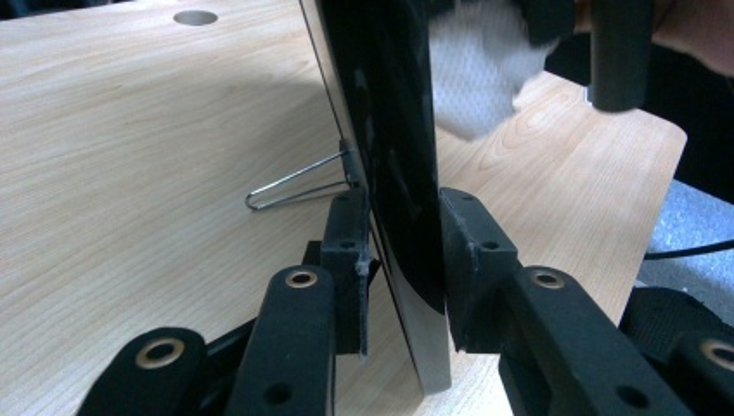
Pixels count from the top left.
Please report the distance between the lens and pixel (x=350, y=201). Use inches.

3.9 inches

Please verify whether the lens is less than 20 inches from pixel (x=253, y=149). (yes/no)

yes

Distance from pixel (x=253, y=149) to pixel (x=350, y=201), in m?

0.208 metres

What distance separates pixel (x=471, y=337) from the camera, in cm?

8.2 centimetres

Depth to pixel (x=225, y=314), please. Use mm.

191 millimetres

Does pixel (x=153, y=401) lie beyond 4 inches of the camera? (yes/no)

no

